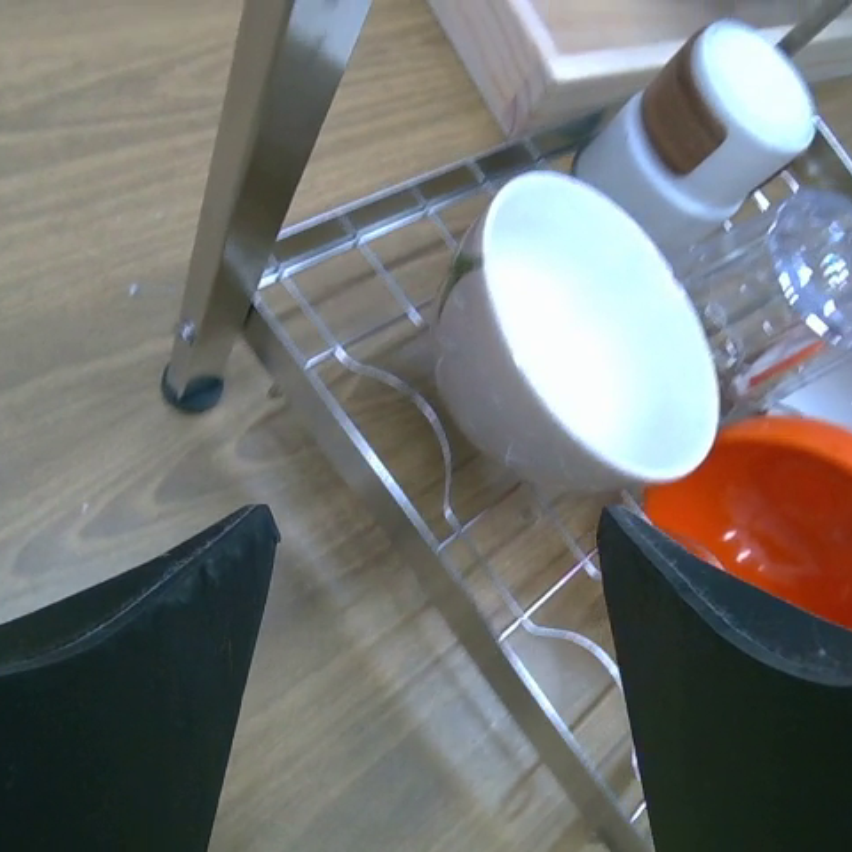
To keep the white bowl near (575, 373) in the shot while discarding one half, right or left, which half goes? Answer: left
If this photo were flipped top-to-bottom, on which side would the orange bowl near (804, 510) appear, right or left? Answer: right
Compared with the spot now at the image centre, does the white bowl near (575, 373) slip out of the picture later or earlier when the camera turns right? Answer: later
